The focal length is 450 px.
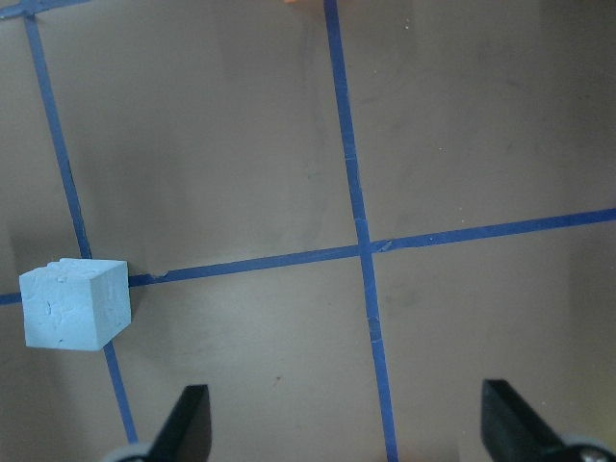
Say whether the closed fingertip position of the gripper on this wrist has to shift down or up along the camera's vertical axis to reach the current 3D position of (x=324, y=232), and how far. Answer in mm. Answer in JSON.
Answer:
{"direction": "up", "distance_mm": 56}

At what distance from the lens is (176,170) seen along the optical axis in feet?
1.23

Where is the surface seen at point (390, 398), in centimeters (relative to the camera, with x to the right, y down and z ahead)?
(7.2, 15.1, 40.3)

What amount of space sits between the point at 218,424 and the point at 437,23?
39.4 cm

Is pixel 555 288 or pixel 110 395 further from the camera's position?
pixel 110 395

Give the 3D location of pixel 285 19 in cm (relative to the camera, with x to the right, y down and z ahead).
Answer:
(-1.9, -16.3, 34.4)

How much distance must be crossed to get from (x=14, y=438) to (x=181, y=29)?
0.43 meters

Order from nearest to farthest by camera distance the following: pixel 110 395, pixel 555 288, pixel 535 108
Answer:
1. pixel 535 108
2. pixel 555 288
3. pixel 110 395

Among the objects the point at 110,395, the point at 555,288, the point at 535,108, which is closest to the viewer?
the point at 535,108

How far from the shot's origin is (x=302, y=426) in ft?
1.36

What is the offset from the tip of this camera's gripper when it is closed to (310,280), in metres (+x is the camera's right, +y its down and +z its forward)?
(-0.011, -0.015, 0.225)

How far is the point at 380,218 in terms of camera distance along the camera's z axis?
14.55 inches

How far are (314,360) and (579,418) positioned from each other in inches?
9.42

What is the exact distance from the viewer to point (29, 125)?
1.240ft

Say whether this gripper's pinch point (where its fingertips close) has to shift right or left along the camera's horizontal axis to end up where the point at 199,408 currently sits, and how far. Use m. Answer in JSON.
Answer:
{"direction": "left", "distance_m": 0.044}

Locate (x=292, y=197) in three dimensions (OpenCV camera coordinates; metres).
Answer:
(-0.015, -0.028, 0.372)

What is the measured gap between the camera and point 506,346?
0.38 m

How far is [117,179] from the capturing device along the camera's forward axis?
38.1 cm

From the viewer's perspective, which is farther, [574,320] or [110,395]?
[110,395]

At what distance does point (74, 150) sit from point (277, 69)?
0.19m

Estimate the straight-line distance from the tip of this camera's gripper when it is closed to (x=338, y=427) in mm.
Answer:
282

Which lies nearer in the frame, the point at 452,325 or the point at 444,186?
the point at 444,186

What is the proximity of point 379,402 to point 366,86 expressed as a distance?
0.900 feet

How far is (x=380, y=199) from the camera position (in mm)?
367

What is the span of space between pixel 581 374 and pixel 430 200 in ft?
0.67

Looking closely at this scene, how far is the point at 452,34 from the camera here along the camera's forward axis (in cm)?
33.7

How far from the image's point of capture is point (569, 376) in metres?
0.39
